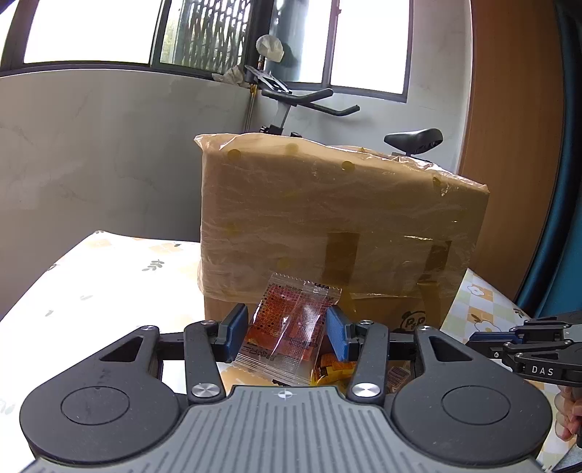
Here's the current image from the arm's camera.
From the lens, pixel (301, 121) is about 1441 mm away.
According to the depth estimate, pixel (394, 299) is 268 mm from the camera.
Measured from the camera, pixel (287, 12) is 1375 mm away.
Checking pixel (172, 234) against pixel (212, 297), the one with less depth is pixel (212, 297).
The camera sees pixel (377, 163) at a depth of 206 mm.
